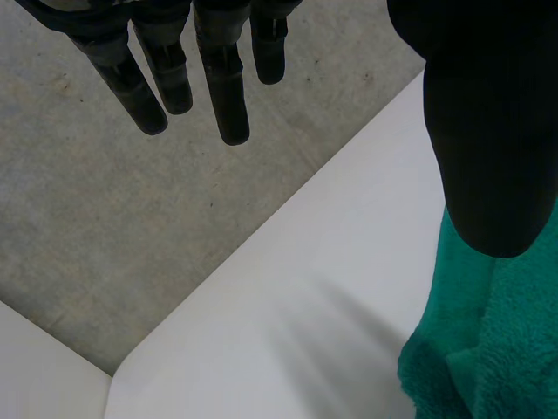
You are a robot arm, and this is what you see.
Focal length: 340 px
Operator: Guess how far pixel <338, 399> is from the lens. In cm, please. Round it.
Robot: approximately 28cm
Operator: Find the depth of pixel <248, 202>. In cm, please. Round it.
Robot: approximately 69cm
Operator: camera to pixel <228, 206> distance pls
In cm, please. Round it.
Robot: approximately 67cm
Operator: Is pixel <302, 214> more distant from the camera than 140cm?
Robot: no
